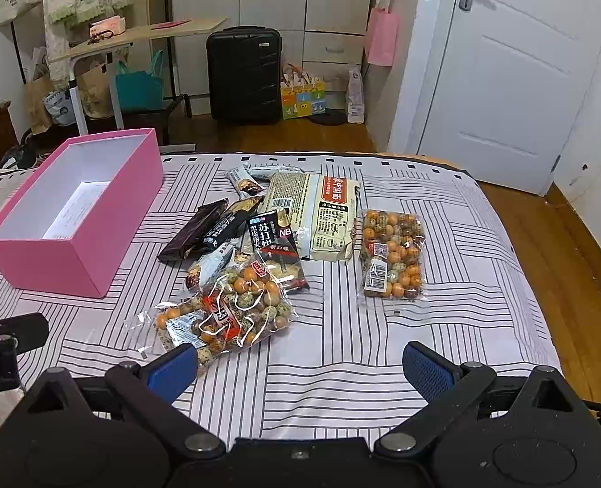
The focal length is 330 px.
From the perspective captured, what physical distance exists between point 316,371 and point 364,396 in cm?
5.8

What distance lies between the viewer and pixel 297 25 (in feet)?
5.029

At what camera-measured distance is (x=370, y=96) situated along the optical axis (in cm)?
166.4

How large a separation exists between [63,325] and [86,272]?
8.9 centimetres

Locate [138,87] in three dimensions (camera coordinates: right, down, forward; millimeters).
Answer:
(-779, -777, 1354)

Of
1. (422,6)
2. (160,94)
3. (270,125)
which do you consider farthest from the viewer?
(270,125)

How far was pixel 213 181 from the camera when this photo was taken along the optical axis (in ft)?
1.910

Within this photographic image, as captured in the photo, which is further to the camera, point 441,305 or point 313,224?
point 313,224

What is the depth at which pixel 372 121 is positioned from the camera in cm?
166.8

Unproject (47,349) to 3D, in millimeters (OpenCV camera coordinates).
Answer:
(-326, 128, 320)

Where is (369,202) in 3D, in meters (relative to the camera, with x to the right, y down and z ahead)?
(0.115, -0.070, 0.547)

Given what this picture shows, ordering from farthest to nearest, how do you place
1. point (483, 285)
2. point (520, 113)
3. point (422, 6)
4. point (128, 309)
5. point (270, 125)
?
point (270, 125)
point (520, 113)
point (422, 6)
point (483, 285)
point (128, 309)

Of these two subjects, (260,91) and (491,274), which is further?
(260,91)

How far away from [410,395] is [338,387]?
0.080 metres

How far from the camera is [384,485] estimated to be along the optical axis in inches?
1.64

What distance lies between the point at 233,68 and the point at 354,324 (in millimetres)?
1516

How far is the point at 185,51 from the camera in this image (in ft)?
4.981

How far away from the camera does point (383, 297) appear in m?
0.408

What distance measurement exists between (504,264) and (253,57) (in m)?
1.469

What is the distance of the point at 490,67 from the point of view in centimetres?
110.0

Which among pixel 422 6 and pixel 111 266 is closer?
pixel 111 266

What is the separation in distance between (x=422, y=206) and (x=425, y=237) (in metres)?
0.111

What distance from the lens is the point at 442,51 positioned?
1093 mm
